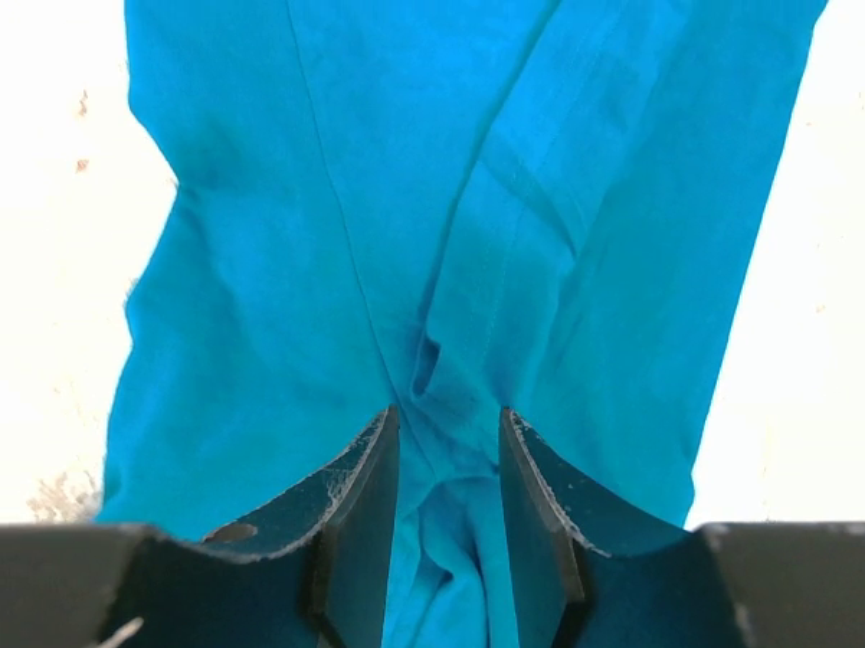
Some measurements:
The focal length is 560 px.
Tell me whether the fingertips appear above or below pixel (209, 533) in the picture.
above
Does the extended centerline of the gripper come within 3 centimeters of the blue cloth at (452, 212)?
yes
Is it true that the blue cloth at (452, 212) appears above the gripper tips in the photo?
yes
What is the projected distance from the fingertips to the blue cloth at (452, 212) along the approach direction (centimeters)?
roughly 7.3 centimeters
